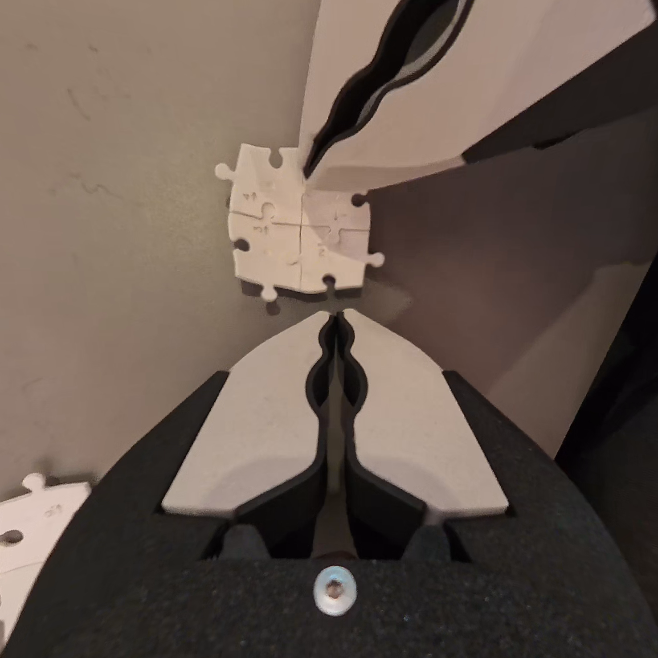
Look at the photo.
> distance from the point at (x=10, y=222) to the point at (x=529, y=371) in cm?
Approx. 21.4 centimetres.
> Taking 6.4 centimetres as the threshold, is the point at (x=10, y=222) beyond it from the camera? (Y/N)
Y.
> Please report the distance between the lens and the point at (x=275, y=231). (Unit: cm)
Approx. 14.2 centimetres.
